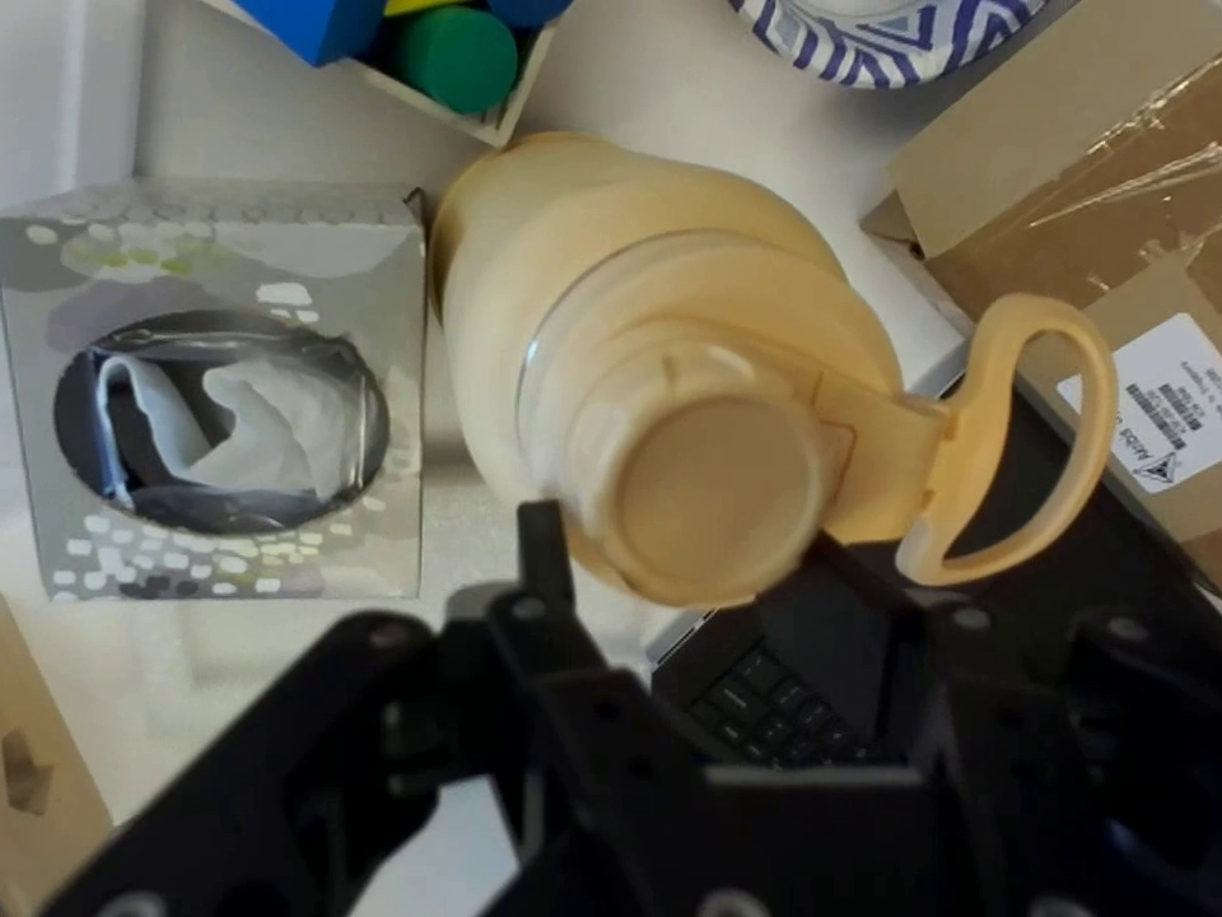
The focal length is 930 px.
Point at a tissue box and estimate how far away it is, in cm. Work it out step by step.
Location: (213, 301)
Opposite edges: (14, 391), (419, 387)
Size in the image = √((419 − 14)² + (391 − 387)²) = 405 px
True size ≈ 11.0 cm
Distance from the camera = focal length × true size / size in the image = 930 × 11.0 / 405 = 25.3 cm
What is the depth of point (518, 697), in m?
0.11
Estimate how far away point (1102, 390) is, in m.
0.19
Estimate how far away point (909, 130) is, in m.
0.37
